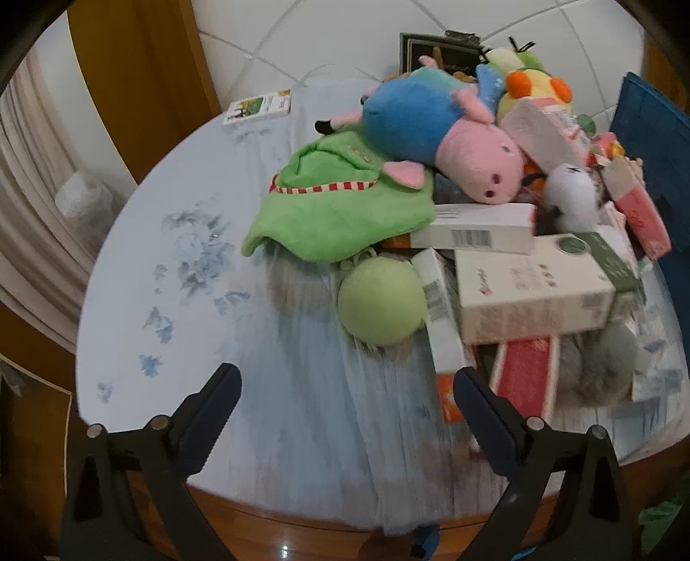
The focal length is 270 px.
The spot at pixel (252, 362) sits 20.9 cm from the camera.
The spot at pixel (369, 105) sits 20.5 cm from the camera.
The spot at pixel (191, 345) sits 22.1 cm from the camera.
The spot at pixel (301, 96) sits 53.8 cm from the camera.
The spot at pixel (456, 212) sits 19.2 cm from the camera.
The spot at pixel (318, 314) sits 22.8 cm from the camera.
